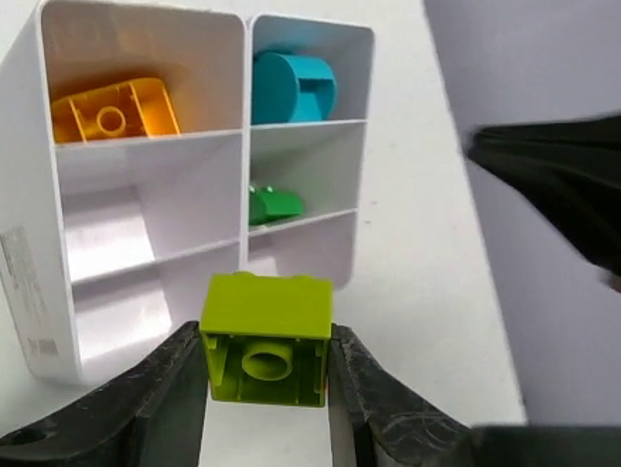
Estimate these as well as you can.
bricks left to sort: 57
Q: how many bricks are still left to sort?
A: 57 bricks
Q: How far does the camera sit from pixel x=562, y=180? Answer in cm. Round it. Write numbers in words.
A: Twenty-two centimetres
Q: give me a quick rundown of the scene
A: A dark gripper has an olive-green toy brick between its fingers, in front of a white compartment organizer on a pale surface. Some compartments hold orange, teal and green pieces, and others look empty. A blurry black object pokes in from the right.
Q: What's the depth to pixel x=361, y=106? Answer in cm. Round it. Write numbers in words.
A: Thirty-four centimetres
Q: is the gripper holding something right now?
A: Yes, it is.
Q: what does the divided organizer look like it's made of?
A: White plastic, by the look of it
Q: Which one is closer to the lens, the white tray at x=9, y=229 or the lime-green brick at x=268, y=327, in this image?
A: The lime-green brick
